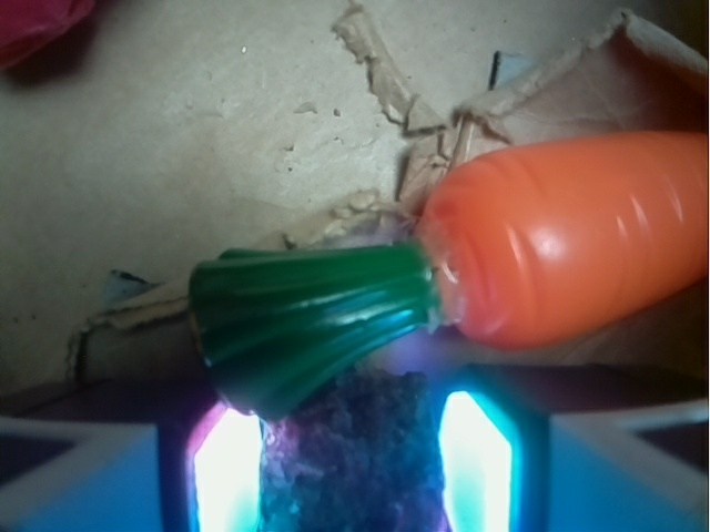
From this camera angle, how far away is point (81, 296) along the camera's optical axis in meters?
0.06

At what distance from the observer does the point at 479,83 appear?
0.218ft

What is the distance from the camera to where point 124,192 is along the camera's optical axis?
0.182 feet

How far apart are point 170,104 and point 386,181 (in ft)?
0.12

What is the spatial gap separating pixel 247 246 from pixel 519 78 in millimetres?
60

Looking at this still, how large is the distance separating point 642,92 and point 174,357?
105 millimetres

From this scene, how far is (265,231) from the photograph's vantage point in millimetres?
61

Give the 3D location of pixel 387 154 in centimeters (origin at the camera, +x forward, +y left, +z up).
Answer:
(6.4, -0.9, 2.1)

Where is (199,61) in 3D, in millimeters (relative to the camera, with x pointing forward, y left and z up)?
(56, 22, 33)

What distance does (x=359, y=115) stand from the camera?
0.06 meters

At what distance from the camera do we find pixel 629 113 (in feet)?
0.23

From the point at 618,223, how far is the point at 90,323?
0.08 metres

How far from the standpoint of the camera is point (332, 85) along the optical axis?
61 mm

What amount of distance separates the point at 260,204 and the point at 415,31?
0.04 meters

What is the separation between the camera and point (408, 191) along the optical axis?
65 mm

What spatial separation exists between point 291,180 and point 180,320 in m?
0.03

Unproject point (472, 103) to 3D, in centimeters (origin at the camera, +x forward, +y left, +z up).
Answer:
(6.6, -2.5, 3.1)

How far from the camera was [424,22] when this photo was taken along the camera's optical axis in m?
0.06
